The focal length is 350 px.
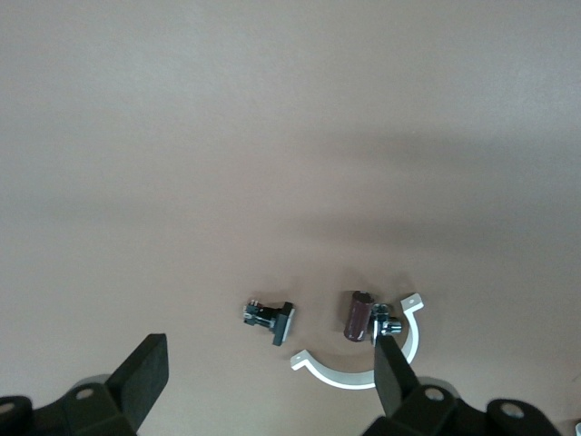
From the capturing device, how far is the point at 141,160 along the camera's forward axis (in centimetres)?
42.6

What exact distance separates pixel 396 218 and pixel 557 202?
19.2 centimetres

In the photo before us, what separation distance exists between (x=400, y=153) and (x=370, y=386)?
1.046ft

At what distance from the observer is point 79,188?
0.441 meters

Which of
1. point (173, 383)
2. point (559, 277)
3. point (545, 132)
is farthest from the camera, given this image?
point (173, 383)

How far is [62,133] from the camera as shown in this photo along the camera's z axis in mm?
420

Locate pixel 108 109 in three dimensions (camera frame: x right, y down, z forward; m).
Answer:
(-0.216, -0.131, 0.408)

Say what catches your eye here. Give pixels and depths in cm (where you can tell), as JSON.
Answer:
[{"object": "white half-ring bracket", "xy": [349, 376]}, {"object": "small black clip", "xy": [273, 320], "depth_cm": 46.5}, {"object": "dull red cap", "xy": [359, 316], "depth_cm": 45.2}]

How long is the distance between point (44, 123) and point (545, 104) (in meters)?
0.577

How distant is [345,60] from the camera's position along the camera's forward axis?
38.1cm

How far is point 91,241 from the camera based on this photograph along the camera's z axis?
0.463 metres

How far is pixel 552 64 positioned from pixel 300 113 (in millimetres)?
274

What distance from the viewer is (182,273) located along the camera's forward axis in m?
0.472

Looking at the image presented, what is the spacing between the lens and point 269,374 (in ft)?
1.700

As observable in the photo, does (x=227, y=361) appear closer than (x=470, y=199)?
No

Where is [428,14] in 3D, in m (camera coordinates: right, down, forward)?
(0.141, -0.216, 0.364)

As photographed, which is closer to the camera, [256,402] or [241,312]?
[241,312]

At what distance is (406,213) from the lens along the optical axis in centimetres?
43.1
